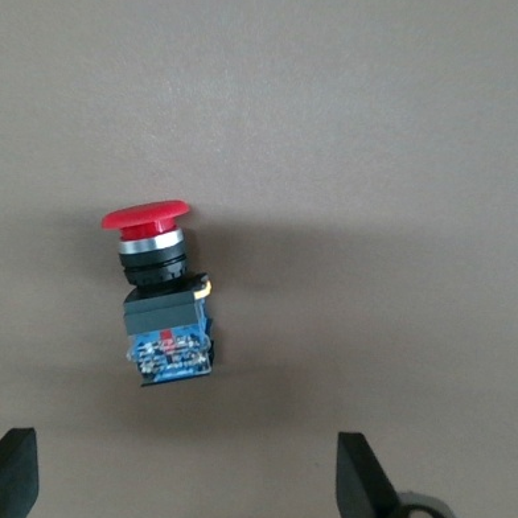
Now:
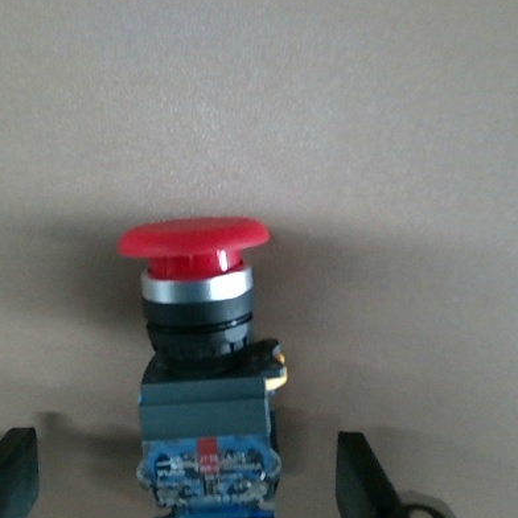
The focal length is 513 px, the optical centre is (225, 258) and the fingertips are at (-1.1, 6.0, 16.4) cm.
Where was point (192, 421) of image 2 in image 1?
[155, 321]
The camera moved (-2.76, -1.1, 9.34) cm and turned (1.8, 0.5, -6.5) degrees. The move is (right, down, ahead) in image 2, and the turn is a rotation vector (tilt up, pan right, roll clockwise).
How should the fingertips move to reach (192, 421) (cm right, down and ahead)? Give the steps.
Match in image 1: (155, 321)
Lens distortion: small
With the camera's turn undone = (155, 321) rotated by (-1.8, -0.5, 6.5) degrees = (143, 329)
Shift in y = 329 - 421 = -92 px
Pixels from centre = 329 - 258 = 71 px
Depth = (focal length · move down - pixels from centre · move ahead) / shift = (513 · (-1.1) - 71 · 9.34) / (-92) = (-564.3 - 663.14) / (-92) = -1227.44 / (-92) = 13.3 cm
Right of the camera = (x - centre x) · depth / focal length = (192 - 225) · 13.3 / 513 = -0.9 cm
Down from the camera = (y - centre y) · depth / focal length = (421 - 258) · 13.3 / 513 = 4.2 cm
Offset = (right, down, depth) - fingertips = (-0.9, 4.2, 13.3) - (-1.1, 6.0, 16.4) = (0.2, -1.8, -3.1) cm
Is that point where the fingertips would close? no
